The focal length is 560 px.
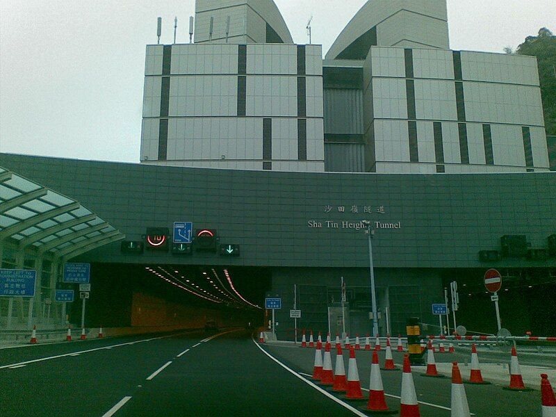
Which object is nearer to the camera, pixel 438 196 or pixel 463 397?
pixel 463 397

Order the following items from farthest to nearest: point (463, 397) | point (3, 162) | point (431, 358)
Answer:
point (3, 162) > point (431, 358) > point (463, 397)

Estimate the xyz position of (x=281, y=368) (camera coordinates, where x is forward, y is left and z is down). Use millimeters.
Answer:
(16797, -94, 4813)

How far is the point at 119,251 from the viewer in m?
46.1

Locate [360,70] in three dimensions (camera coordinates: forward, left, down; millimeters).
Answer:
(67812, -10032, -16805)

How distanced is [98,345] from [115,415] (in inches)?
842

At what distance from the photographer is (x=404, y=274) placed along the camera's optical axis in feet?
165

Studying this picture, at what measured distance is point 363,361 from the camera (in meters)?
21.3

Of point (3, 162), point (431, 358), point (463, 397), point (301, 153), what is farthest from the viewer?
point (301, 153)

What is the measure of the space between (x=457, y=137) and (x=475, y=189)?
12.5 m

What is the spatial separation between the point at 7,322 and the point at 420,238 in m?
33.8

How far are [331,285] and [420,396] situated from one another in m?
39.5

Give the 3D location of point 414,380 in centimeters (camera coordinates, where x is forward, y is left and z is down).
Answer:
(1402, -344, 433)

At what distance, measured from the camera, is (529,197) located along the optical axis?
50594mm

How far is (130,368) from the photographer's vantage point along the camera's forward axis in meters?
15.2

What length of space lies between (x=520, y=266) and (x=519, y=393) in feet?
135

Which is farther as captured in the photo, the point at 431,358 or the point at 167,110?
the point at 167,110

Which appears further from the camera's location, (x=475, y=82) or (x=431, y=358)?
(x=475, y=82)

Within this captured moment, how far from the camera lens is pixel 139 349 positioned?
24.9 metres

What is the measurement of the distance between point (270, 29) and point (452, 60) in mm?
26807

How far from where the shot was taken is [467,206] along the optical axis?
50.4m

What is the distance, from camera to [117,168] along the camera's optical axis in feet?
158

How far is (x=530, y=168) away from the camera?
62.2m
